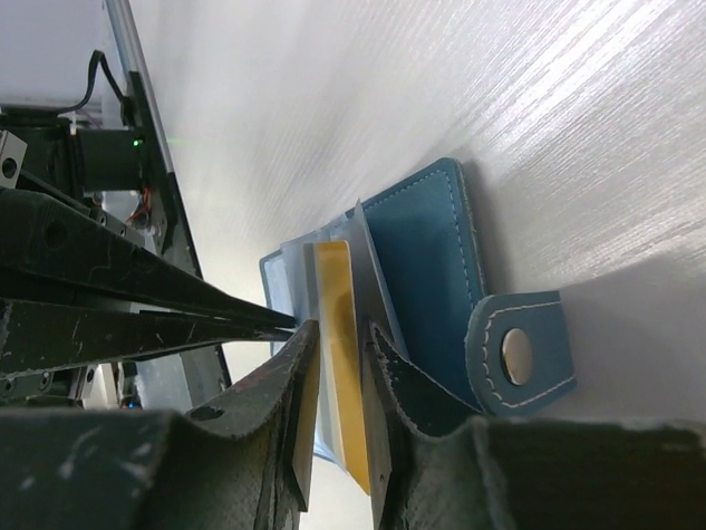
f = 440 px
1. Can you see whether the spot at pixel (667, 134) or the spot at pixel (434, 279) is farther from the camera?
The spot at pixel (434, 279)
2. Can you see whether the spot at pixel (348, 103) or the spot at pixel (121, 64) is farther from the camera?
The spot at pixel (121, 64)
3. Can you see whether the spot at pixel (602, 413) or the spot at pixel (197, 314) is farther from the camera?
The spot at pixel (197, 314)
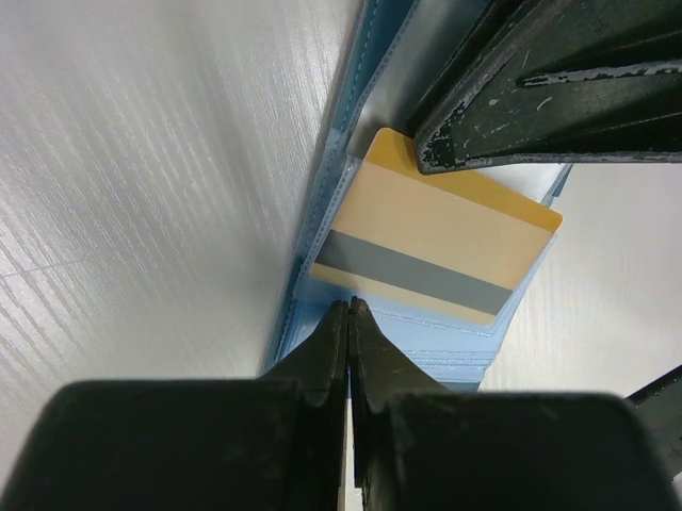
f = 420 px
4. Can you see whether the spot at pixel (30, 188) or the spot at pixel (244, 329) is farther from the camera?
The spot at pixel (244, 329)
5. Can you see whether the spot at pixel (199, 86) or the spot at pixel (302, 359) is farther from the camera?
The spot at pixel (199, 86)
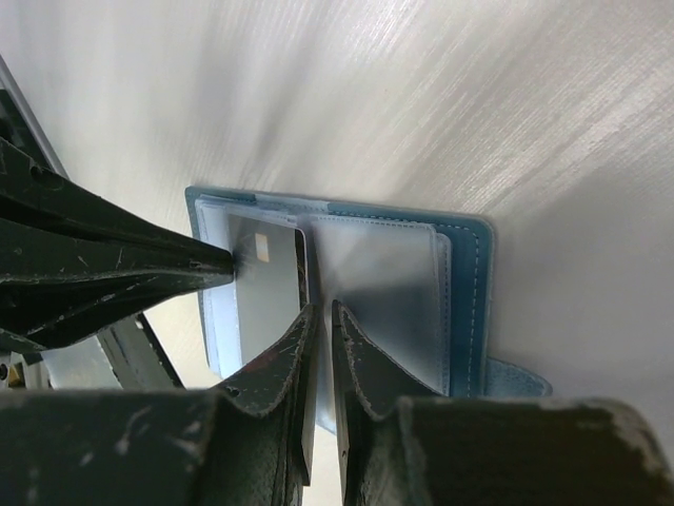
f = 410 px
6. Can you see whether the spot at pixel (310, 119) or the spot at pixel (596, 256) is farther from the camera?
The spot at pixel (310, 119)
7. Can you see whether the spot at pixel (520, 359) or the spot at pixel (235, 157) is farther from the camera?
The spot at pixel (235, 157)
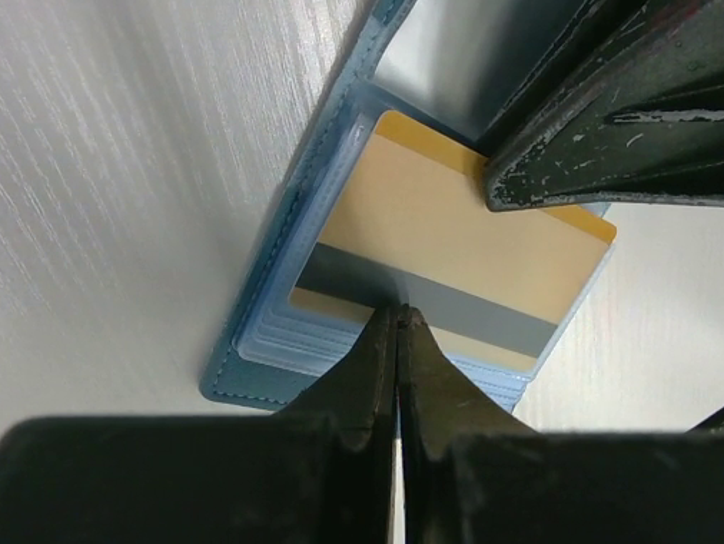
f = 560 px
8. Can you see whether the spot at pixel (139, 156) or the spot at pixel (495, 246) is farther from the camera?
The spot at pixel (495, 246)
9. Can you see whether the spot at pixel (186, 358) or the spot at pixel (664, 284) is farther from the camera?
The spot at pixel (664, 284)
